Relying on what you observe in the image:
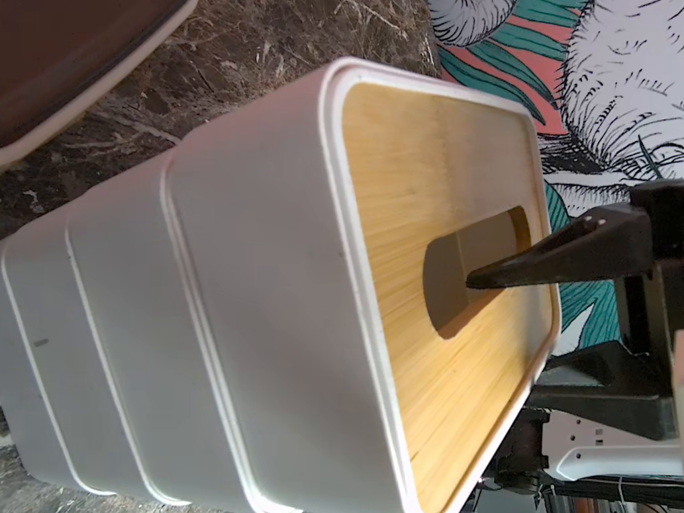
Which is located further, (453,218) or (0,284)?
(0,284)

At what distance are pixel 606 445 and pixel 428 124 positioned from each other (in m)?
0.412

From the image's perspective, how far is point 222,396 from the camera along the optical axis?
14.3 centimetres

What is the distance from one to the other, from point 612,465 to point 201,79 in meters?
0.498

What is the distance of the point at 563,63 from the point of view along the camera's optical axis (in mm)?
677

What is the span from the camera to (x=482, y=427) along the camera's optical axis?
14.6cm

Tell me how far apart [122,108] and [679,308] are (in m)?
0.339

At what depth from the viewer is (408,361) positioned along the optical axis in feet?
0.419

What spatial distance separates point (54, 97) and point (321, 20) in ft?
1.097

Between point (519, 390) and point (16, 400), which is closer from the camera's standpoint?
point (519, 390)

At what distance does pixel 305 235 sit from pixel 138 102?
0.276 meters

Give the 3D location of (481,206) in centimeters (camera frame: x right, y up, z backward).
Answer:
(5.6, 1.9, -17.3)

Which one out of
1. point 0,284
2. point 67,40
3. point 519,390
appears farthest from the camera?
point 67,40

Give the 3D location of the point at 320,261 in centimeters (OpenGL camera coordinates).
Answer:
(-0.4, -0.1, -11.0)

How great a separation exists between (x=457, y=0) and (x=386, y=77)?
2.525ft

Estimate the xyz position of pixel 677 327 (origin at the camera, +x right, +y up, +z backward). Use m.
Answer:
(0.122, -0.024, -0.139)

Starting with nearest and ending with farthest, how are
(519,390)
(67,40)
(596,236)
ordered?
(596,236)
(519,390)
(67,40)

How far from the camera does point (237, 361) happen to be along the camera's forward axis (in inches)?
5.38

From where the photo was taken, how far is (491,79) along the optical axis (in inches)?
29.78

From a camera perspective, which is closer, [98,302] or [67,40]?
[98,302]

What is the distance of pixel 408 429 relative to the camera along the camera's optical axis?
0.395 feet

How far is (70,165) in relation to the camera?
30.5 centimetres

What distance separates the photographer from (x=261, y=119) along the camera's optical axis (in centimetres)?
11.9
